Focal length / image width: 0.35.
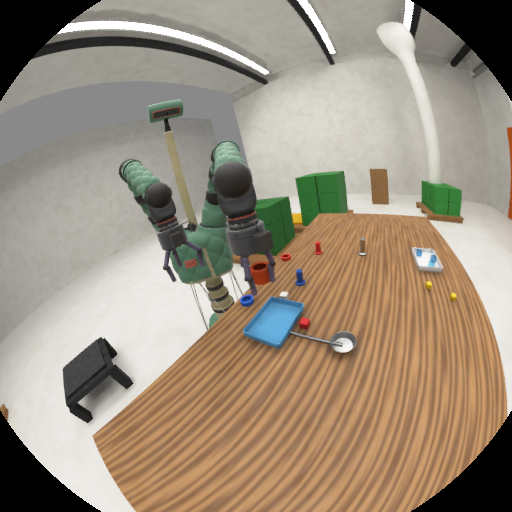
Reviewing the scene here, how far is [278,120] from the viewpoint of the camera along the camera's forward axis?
6038 mm

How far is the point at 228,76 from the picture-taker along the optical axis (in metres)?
4.569

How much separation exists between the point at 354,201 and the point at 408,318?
18.117 ft

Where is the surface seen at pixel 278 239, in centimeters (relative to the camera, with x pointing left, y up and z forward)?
(-30.7, 22.5, 244.2)

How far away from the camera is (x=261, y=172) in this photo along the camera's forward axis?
7770 mm

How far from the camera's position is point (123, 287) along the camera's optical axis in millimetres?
2968

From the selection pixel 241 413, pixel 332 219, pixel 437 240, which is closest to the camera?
pixel 241 413

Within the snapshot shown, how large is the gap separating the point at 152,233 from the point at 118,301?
6383mm

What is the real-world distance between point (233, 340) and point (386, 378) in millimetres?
452

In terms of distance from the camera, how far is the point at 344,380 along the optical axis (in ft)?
1.040

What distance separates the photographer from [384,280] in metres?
0.577

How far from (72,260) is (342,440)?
29.410 feet

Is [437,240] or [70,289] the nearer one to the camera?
[437,240]

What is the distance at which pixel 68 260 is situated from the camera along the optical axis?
14.808 feet

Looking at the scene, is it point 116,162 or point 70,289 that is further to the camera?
point 116,162

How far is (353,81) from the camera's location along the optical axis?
3608 mm

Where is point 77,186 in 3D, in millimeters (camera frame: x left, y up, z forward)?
(7467, 2908, 4458)

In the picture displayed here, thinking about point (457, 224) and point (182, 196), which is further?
point (457, 224)

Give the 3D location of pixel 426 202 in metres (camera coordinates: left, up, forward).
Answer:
(-4.216, 1.323, 2.889)

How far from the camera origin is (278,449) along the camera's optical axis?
20.7 cm

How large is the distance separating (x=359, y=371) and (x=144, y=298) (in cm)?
292.7

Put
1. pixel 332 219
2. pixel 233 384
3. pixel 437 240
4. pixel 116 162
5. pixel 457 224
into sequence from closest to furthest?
pixel 233 384 → pixel 437 240 → pixel 332 219 → pixel 457 224 → pixel 116 162

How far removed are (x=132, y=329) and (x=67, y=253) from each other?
6.797 meters
